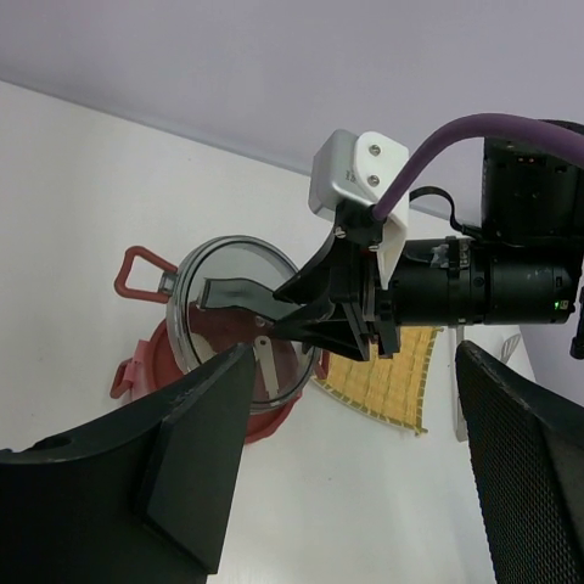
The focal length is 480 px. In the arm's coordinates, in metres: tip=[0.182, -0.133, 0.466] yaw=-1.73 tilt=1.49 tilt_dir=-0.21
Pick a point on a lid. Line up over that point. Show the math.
Lid: pixel (201, 331)
Spot straight below the gripper: (122, 531)
Offset right in the picture ≈ -0.006 m, ignoring height (the point only appears right of the landing spot because of the viewpoint)
Offset up in the picture ≈ 0.117 m
Picture right, in the arm's axes = (cos(yaw), sin(yaw)) = (cos(-1.73), sin(-1.73)) = (-0.159, -0.987)
Picture up, in the arm's axes = (-sin(yaw), cos(yaw)) = (0.987, -0.159)
Move = offset right × picture right + offset up × picture up = -0.006 × (-0.159, -0.987) + 0.117 × (0.987, -0.159) = (0.116, -0.013) m
Target = tip + move = (0.182, -0.133) + (0.116, -0.013) = (0.298, -0.146) m
Distance to move = √(0.116² + (-0.013)²) = 0.117 m
Lined up already (within 0.02 m)? 0.117 ≥ 0.02, so no
